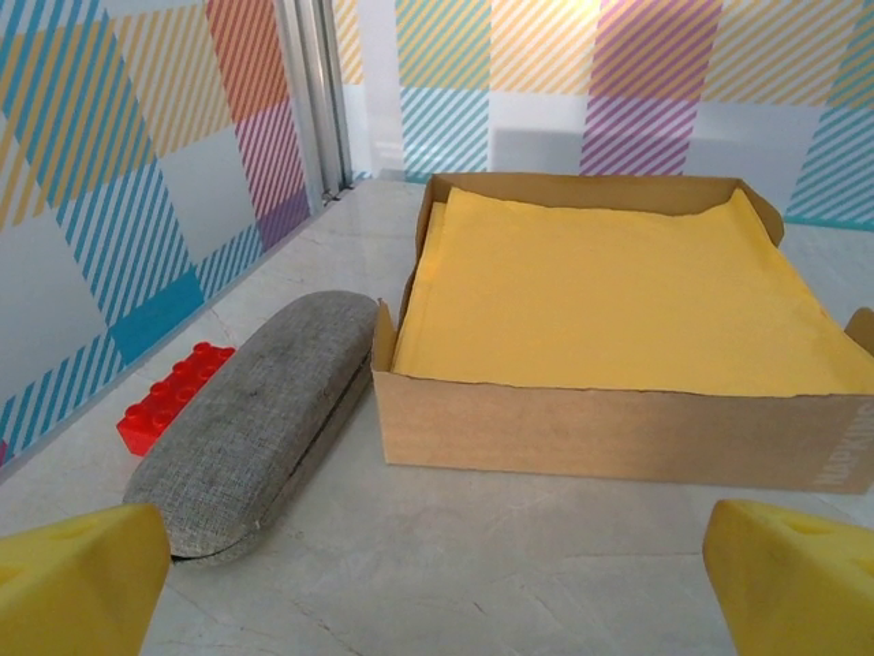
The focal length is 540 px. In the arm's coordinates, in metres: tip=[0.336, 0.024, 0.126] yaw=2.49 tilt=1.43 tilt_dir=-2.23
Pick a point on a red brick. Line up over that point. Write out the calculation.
Red brick: pixel (171, 397)
Spot straight below the gripper: below the picture
Offset right in the picture ≈ -0.124 m
Offset up in the picture ≈ 0.137 m
Picture right, in the arm's axes = (cos(yaw), sin(yaw)) = (cos(2.49), sin(2.49)) = (-0.795, 0.606)
Picture up, in the arm's axes = (-sin(yaw), cos(yaw)) = (-0.606, -0.795)
Move = offset right × picture right + offset up × picture up = -0.124 × (-0.795, 0.606) + 0.137 × (-0.606, -0.795) = (0.016, -0.184) m
Target = tip + move = (0.336, 0.024) + (0.016, -0.184) = (0.352, -0.160) m
Distance to move = √(0.016² + (-0.184)²) = 0.185 m
Lined up before the move (within 0.02 m)? 0.185 ≥ 0.02, so no
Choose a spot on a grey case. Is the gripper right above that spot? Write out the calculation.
Grey case: pixel (258, 412)
Spot straight below the gripper: below the picture
Offset right in the picture ≈ -0.072 m
Offset up in the picture ≈ 0.110 m
Picture right, in the arm's axes = (cos(yaw), sin(yaw)) = (cos(2.49), sin(2.49)) = (-0.795, 0.606)
Picture up, in the arm's axes = (-sin(yaw), cos(yaw)) = (-0.606, -0.795)
Move = offset right × picture right + offset up × picture up = -0.072 × (-0.795, 0.606) + 0.110 × (-0.606, -0.795) = (-0.009, -0.131) m
Target = tip + move = (0.336, 0.024) + (-0.009, -0.131) = (0.327, -0.107) m
Distance to move = √((-0.009)² + (-0.131)²) = 0.131 m
Lined up (within 0.02 m)? 0.131 ≥ 0.02, so no
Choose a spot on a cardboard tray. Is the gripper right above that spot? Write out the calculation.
Cardboard tray: pixel (601, 295)
Spot straight below the gripper: below the picture
Offset right in the picture ≈ 0.094 m
Offset up in the picture ≈ 0.196 m
Picture right, in the arm's axes = (cos(yaw), sin(yaw)) = (cos(2.49), sin(2.49)) = (-0.795, 0.606)
Picture up, in the arm's axes = (-sin(yaw), cos(yaw)) = (-0.606, -0.795)
Move = offset right × picture right + offset up × picture up = 0.094 × (-0.795, 0.606) + 0.196 × (-0.606, -0.795) = (-0.194, -0.099) m
Target = tip + move = (0.336, 0.024) + (-0.194, -0.099) = (0.142, -0.075) m
Distance to move = √((-0.194)² + (-0.099)²) = 0.218 m
Lined up (within 0.02 m)? 0.218 ≥ 0.02, so no
